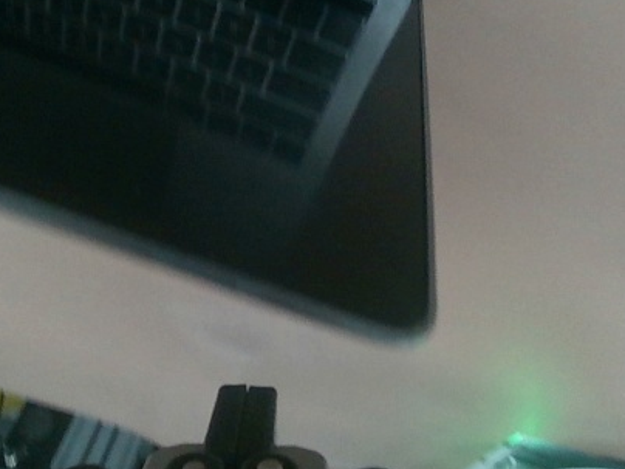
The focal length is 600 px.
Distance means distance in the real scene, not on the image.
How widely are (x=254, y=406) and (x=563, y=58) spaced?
0.224 meters

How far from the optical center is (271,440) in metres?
0.133

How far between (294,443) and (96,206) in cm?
50.5

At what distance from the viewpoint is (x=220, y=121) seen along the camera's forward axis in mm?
175

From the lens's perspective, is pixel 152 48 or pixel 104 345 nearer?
pixel 152 48

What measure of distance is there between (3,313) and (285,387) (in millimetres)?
255

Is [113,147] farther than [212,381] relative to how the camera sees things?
No

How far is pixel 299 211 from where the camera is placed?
16.0 centimetres

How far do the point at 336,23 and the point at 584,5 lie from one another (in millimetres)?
116

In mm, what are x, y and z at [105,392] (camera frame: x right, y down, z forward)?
(-204, 155, 588)

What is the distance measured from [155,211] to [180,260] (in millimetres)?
15

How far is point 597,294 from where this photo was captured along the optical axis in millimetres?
387

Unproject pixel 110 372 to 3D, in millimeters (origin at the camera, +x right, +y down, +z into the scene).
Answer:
(-189, 129, 559)

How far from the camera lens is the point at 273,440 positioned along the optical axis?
0.438 feet

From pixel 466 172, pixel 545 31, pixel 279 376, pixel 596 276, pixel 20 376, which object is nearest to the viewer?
pixel 545 31

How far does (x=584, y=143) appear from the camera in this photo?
1.016ft

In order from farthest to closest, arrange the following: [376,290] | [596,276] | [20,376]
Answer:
[20,376] → [596,276] → [376,290]

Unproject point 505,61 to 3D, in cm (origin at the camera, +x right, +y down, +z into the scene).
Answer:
(9.1, -8.3, 28.4)

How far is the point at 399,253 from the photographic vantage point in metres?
0.160

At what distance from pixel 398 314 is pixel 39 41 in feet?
0.433

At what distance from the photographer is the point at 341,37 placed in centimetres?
22.2

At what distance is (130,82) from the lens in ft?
0.573

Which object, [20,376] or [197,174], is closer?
[197,174]
